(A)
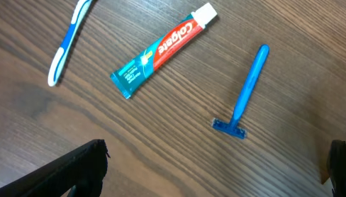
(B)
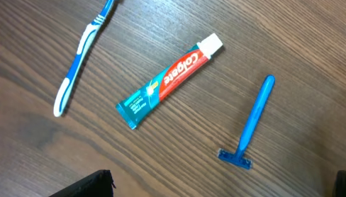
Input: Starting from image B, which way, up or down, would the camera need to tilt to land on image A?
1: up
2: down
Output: 2: down
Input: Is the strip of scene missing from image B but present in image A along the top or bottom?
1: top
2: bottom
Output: 2: bottom
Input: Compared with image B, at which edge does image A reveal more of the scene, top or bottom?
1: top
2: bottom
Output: 2: bottom
